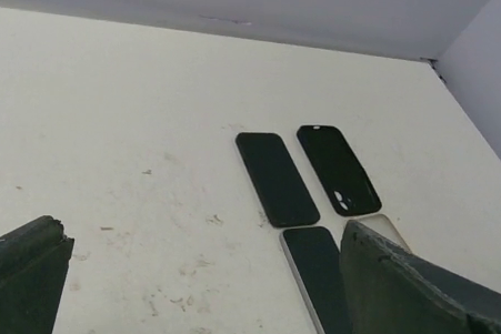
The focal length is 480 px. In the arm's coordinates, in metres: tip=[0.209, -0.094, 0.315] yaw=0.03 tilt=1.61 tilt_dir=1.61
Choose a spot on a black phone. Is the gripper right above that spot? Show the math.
Black phone: pixel (311, 250)
Spot straight below the gripper: below the picture
Error right in the picture ≈ 0.225 m
Error up in the picture ≈ 0.218 m
Picture right, in the arm's axes = (cos(yaw), sin(yaw)) = (cos(0.03), sin(0.03)) = (1.000, 0.030)
Picture up, in the arm's axes = (-sin(yaw), cos(yaw)) = (-0.030, 1.000)
Move = error right × picture right + error up × picture up = 0.225 × (1.000, 0.030) + 0.218 × (-0.030, 1.000) = (0.218, 0.225) m
New position = tip + move = (0.209, -0.094) + (0.218, 0.225) = (0.427, 0.131) m
Length of the move = √(0.218² + 0.225²) = 0.313 m
Lined up (within 0.02 m)? 0.313 ≥ 0.02, so no
